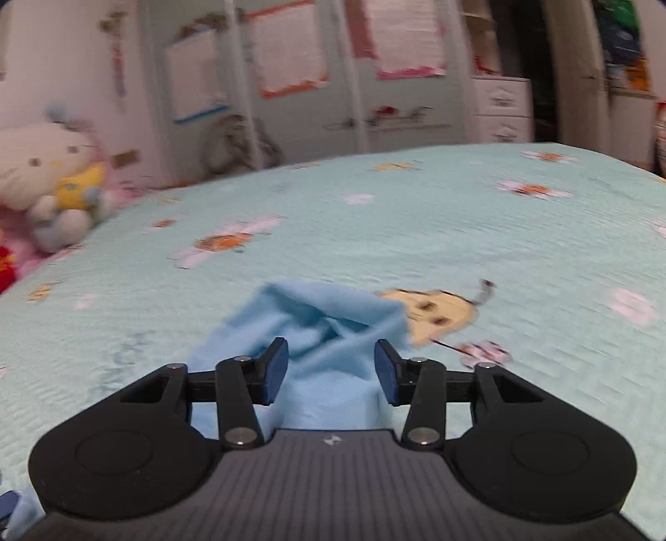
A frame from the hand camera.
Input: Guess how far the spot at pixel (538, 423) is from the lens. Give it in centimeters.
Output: About 5.2 cm.
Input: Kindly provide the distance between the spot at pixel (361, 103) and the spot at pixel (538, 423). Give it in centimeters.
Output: About 181.3 cm.
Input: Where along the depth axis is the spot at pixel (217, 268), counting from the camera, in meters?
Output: About 0.361 m.
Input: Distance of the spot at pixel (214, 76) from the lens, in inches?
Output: About 60.7 in.
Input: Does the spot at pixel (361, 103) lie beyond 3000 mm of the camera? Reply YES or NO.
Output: NO.
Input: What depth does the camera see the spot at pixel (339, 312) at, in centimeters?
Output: About 17.8 cm.
